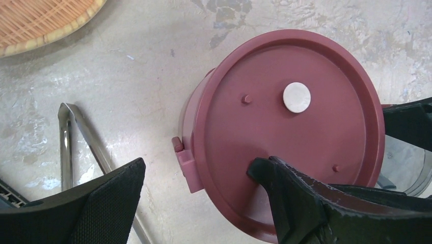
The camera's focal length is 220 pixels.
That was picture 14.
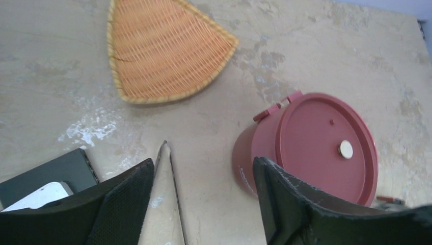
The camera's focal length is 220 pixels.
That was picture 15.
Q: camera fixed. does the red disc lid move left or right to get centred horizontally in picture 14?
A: Left.
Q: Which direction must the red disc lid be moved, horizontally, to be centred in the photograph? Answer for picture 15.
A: Left.
